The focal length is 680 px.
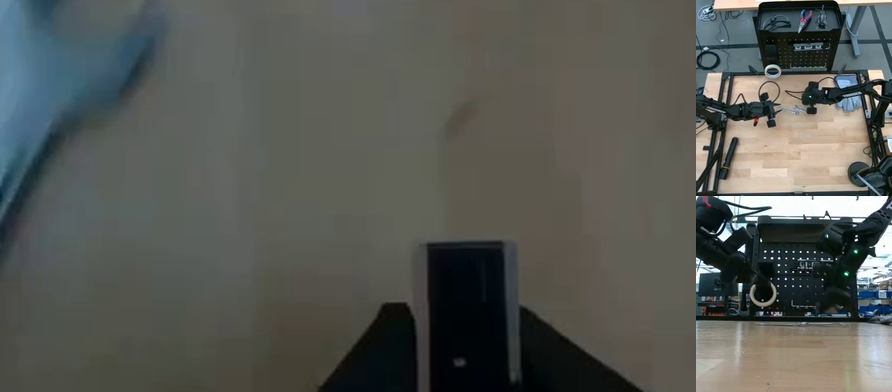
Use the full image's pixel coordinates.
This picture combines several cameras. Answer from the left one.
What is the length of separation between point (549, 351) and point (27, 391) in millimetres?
87

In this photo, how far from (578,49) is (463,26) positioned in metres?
0.036

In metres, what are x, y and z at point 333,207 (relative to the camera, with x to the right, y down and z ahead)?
(-0.003, 0.003, 0.145)

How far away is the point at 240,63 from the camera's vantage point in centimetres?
14.3

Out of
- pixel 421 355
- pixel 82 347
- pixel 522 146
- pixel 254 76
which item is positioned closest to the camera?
pixel 421 355

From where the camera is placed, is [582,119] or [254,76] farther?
[582,119]

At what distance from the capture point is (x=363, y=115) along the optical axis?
0.152 m

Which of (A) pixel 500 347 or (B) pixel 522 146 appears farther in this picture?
(B) pixel 522 146

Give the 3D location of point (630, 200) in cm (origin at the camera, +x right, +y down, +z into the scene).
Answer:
(7.6, 0.1, 17.9)

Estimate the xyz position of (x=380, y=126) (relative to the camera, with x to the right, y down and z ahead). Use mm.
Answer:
(8, -16, 153)

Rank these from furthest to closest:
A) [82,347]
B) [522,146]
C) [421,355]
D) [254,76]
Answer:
[522,146] > [254,76] > [82,347] > [421,355]

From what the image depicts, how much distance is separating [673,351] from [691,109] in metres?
0.071

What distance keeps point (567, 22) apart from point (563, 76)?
0.016 metres

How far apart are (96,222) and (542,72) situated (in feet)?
0.373

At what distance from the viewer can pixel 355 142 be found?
0.150 metres

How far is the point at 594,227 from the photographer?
173mm

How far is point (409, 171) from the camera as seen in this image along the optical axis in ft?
0.506

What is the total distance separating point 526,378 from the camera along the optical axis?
8.3 cm

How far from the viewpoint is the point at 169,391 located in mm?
126

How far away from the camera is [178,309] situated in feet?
0.425

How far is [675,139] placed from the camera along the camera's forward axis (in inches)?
7.51

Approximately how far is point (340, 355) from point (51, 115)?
0.072 m

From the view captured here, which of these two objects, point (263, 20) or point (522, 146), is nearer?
point (263, 20)
